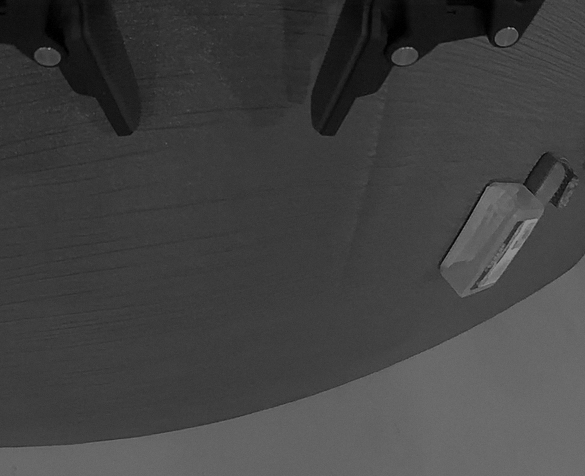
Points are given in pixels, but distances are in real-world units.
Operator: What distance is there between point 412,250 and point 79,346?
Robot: 24.3 centimeters.
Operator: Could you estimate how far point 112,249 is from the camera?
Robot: 16.1 centimeters.
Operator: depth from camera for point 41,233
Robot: 13.7 centimeters.
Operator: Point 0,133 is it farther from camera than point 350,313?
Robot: No.
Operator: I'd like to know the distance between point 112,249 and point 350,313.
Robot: 19.9 centimeters.
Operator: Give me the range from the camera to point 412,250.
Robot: 27.1 centimeters.
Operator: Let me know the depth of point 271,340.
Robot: 27.5 centimeters.
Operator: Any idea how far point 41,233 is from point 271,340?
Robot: 18.6 centimeters.
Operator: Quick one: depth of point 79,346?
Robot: 19.7 centimeters.
